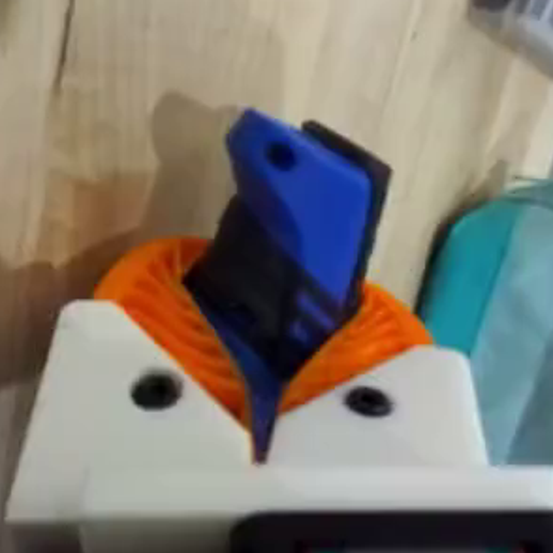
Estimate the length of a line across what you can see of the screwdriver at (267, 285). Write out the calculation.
Real size ≈ 4.3 cm
Edge pixels: (197, 263), (356, 313)
Size in the image = √((356 - 197)² + (313 - 263)²) = 167 px
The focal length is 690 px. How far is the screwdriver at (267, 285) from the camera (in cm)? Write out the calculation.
Depth = focal length × real size / size in the image = 690 × 4.3 / 167 = 17.8 cm
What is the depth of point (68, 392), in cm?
13.5
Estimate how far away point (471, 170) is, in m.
0.328
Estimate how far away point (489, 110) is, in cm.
32.1
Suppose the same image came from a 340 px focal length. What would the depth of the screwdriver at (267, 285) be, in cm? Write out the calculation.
Depth = focal length × real size / size in the image = 340 × 4.3 / 167 = 8.8 cm
